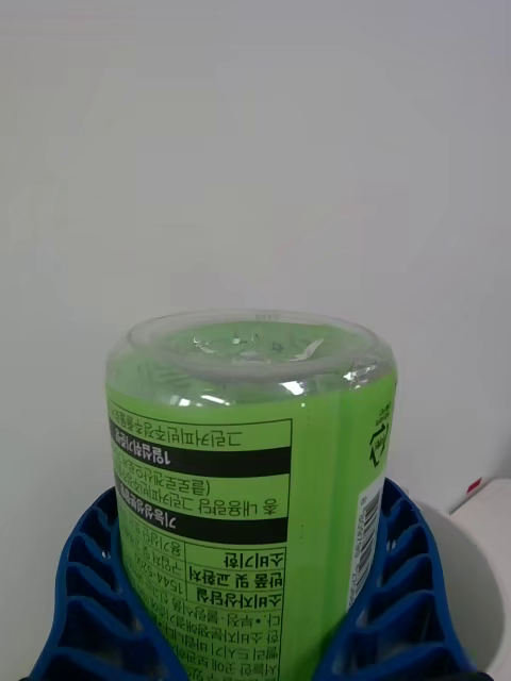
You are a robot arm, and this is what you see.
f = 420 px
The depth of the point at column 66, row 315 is 24.5 cm.
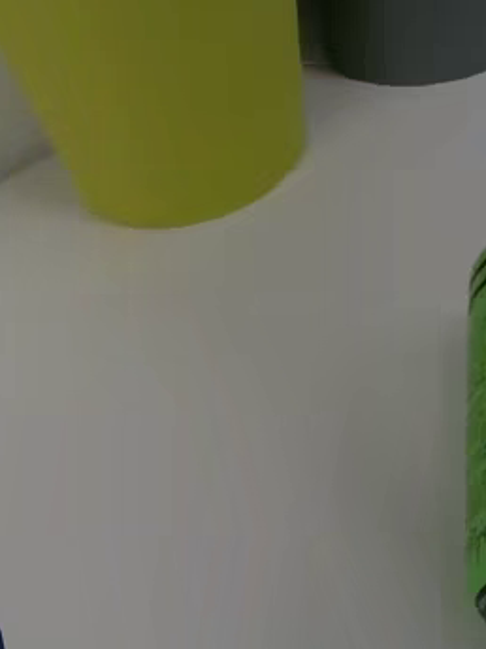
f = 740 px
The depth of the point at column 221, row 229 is 46.9 cm.
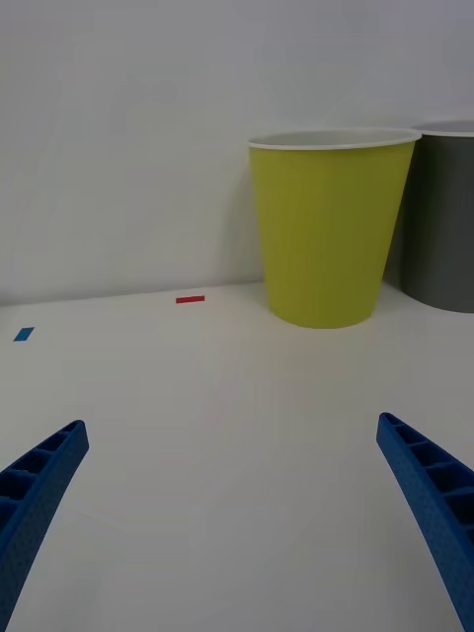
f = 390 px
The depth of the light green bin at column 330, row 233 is 44.9 cm.
